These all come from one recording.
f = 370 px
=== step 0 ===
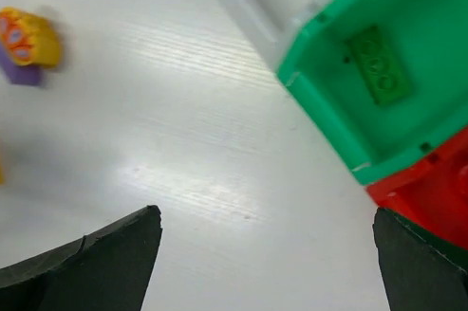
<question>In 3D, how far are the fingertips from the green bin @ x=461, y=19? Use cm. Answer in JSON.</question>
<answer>{"value_cm": 25.7}</answer>
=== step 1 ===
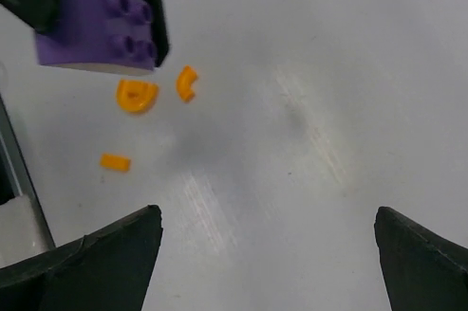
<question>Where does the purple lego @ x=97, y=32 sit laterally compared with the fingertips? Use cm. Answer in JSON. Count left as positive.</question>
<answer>{"left_cm": 6.4}</answer>
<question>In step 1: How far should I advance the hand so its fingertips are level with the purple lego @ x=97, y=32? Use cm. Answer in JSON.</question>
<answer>{"value_cm": 4.7}</answer>
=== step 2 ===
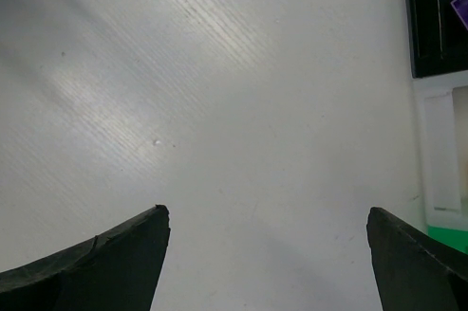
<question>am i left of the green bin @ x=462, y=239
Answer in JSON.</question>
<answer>{"value": true}</answer>
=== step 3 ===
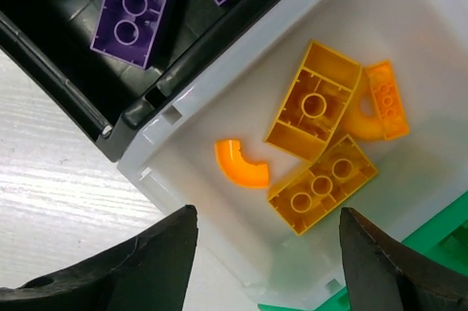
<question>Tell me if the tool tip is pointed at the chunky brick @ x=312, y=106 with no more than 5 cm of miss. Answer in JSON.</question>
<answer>{"value": true}</answer>
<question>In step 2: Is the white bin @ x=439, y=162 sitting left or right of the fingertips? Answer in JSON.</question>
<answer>{"value": "right"}</answer>
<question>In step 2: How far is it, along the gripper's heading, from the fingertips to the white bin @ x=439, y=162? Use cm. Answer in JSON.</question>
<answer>{"value_cm": 11.0}</answer>
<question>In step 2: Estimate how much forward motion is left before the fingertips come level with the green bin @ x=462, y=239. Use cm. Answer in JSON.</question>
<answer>{"value_cm": 6.2}</answer>
